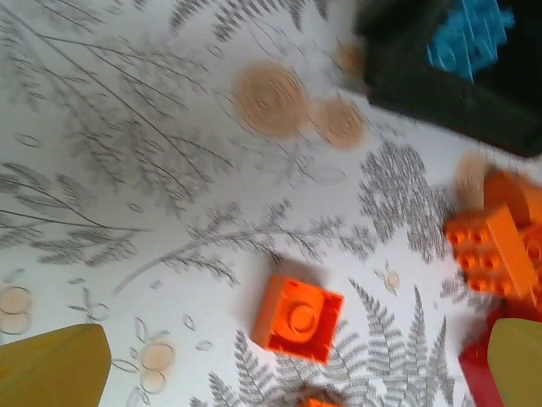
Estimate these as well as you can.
Estimate how far from the lens the point at (447, 109) is. Use centimetres. Reply in plain English.
The camera is 19.5cm from the point at (447, 109).

Find which of the point at (361, 135) and the point at (50, 58) lies farther from the camera. Reply in plain English.
I think the point at (361, 135).

Along the viewing direction, how far away is the point at (407, 216)? Use centimetres. Reply in plain English.
It's roughly 22.1cm from the lens.

i need the depth for the point at (37, 193)
Use centimetres. Reply in plain English.
15.7cm from the camera.

depth of the point at (480, 138)
Use centimetres. Reply in plain English.
21.2cm.

does the camera sit more than 9.8cm from the point at (240, 244)
(yes/no)
Yes.

